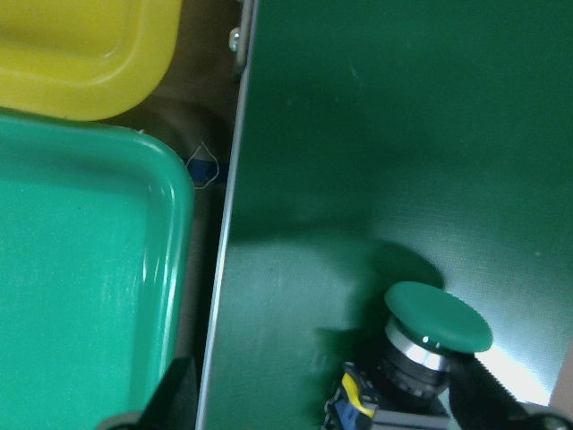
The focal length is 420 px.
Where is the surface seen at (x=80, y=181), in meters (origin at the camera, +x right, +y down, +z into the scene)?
(-0.095, -0.015, 0.190)

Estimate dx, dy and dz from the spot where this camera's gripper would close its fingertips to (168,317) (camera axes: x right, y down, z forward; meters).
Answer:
(-0.067, -0.010, 0.032)

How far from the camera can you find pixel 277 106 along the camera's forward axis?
0.431ft

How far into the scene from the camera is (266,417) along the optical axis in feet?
0.533

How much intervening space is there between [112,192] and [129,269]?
1.56 inches

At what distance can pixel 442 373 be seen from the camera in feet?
0.449

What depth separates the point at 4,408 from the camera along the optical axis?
214 millimetres

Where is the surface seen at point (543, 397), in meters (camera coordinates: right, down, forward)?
(0.110, 0.079, 0.178)

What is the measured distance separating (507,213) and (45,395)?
9.33 inches

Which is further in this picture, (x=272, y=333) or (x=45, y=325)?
(x=45, y=325)

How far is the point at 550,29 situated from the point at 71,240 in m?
0.213

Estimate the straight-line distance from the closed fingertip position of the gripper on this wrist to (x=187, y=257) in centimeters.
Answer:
7.5

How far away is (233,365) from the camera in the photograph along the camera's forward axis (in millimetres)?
154

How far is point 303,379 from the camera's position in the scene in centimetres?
16.0

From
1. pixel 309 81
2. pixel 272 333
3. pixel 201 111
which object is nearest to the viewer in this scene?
pixel 309 81

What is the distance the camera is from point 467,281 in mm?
159

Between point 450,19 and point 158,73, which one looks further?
point 158,73

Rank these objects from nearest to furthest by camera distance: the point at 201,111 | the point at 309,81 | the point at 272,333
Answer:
the point at 309,81 → the point at 272,333 → the point at 201,111

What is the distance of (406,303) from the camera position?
144 mm

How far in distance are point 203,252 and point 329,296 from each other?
8.3 cm

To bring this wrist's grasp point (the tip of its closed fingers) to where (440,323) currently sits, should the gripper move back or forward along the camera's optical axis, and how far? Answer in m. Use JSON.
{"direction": "back", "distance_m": 0.024}

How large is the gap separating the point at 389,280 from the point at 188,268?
10.4 cm

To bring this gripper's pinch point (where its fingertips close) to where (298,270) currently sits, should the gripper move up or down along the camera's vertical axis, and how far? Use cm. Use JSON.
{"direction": "up", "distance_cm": 3.8}

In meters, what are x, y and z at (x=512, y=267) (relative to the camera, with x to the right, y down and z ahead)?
(0.086, 0.020, 0.160)

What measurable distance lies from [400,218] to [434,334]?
0.041 metres

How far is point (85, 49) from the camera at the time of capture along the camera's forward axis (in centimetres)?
17.6

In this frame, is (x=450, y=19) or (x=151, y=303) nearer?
(x=450, y=19)
